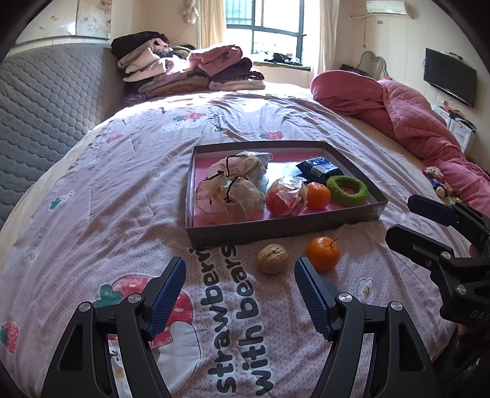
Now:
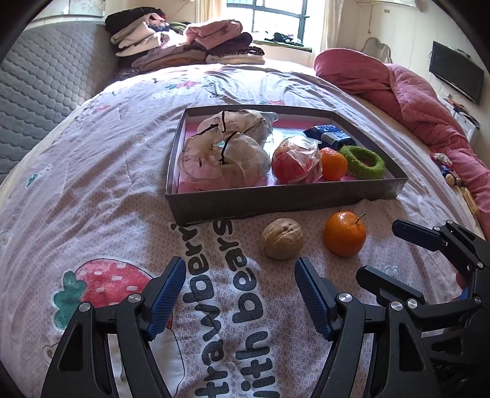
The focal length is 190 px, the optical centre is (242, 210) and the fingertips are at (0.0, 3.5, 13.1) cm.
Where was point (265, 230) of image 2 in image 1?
[259, 253]
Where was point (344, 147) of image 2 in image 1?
[331, 178]
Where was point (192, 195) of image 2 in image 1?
[205, 228]
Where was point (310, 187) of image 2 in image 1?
[296, 218]
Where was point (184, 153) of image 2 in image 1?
[197, 193]
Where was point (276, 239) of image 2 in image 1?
[267, 259]
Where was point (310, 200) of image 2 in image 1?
[296, 228]
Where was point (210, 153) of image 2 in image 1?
[217, 194]
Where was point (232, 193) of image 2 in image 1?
[235, 226]
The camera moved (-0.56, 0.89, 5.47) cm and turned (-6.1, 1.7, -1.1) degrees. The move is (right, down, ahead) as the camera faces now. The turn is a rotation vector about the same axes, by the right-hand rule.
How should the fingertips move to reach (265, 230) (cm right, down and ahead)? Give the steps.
Match in image 1: (259, 253)
Lens distortion: too large to triangulate
Depth: about 14.0 cm
Right of the camera = (x - centre x) * depth / focal length = (265 - 242) * 14.0 / 190 = 1.7 cm
Down from the camera = (y - centre y) * depth / focal length = (230 - 210) * 14.0 / 190 = 1.5 cm
From the fingertips = (right, down, depth) - fingertips = (1.7, 1.5, 14.0) - (0.0, 3.5, 13.1) = (1.7, -2.0, 0.9) cm
Between the fingers? maybe
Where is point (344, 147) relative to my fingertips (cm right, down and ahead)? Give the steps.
Match in image 1: (331, 178)
Lens distortion: too large to triangulate
Depth: about 23.0 cm
Right of the camera: about 14.6 cm
Down from the camera: about -9.0 cm
From the fingertips = (right, down, depth) - fingertips = (14.6, -9.0, 23.0) - (0.0, 3.5, 13.1) = (14.6, -12.5, 9.9) cm
Between the fingers? no
